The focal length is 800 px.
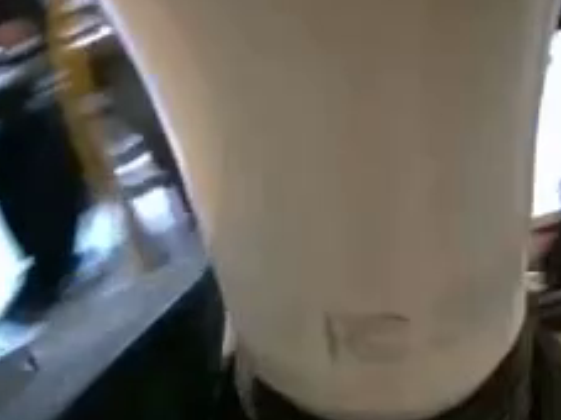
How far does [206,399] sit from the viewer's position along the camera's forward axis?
100 millimetres

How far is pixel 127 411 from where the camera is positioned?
7.8cm

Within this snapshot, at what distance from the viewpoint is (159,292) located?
93 millimetres

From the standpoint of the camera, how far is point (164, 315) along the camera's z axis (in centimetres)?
8.7

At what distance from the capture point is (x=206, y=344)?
10.0cm
